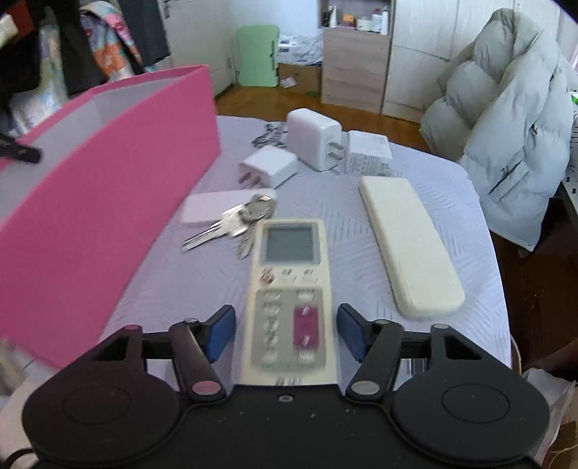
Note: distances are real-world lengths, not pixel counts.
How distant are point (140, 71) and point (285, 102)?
4.066 feet

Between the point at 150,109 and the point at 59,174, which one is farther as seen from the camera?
the point at 150,109

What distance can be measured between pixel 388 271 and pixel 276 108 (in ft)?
6.23

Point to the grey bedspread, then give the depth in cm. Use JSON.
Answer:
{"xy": [452, 202], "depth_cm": 24.1}

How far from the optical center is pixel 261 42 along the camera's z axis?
175.4cm

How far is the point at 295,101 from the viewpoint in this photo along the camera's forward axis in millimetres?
1834

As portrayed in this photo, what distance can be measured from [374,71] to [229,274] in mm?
1890

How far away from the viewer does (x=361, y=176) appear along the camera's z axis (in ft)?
0.85

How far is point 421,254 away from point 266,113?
1835 millimetres

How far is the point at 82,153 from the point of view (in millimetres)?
115

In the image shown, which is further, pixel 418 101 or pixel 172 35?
pixel 418 101

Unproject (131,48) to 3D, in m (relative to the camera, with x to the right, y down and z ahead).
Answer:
(-0.601, -0.794, 0.701)

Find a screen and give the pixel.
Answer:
[291, 244]

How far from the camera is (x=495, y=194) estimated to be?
55.2cm

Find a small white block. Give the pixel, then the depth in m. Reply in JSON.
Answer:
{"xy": [213, 207], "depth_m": 0.228}

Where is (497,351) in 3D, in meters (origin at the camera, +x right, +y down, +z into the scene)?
(0.154, 0.073, 0.138)

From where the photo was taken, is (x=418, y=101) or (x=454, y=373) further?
(x=418, y=101)

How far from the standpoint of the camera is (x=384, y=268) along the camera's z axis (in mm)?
187

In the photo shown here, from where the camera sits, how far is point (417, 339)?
8.3 cm

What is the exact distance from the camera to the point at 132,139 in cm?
15.4
